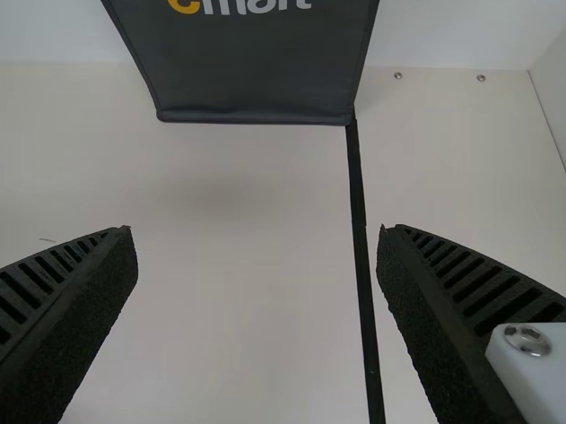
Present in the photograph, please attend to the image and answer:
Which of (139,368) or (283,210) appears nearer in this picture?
(139,368)

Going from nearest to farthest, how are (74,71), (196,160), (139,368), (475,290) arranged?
(475,290)
(139,368)
(196,160)
(74,71)

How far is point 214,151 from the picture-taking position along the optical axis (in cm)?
51.9

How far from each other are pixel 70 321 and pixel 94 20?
60.0cm

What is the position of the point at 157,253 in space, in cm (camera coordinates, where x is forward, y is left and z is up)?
(45.4, 16.2, -5.3)

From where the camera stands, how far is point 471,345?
6.7 centimetres

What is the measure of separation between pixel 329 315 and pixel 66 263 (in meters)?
0.37

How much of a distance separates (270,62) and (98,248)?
40.4cm

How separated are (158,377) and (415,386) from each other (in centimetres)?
28.9

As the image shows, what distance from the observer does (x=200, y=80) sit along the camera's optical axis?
1.551ft

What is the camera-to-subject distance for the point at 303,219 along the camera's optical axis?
0.47 m

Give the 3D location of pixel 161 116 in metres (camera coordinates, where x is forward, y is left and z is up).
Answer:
(0.533, 0.184, 0.146)

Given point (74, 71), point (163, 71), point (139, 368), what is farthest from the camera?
point (74, 71)

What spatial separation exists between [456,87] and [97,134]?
57.6 cm

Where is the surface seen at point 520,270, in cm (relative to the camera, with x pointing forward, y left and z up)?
(44.8, -30.5, -7.5)

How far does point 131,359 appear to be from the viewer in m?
0.40

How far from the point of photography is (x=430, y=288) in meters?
0.08

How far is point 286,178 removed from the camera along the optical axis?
0.50 metres

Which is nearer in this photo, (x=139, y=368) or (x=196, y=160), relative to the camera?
(x=139, y=368)

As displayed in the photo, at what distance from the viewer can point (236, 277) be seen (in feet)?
1.45

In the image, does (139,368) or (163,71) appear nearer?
(139,368)

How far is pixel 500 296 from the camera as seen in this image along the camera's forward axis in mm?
77

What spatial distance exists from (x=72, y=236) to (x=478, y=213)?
54.9cm
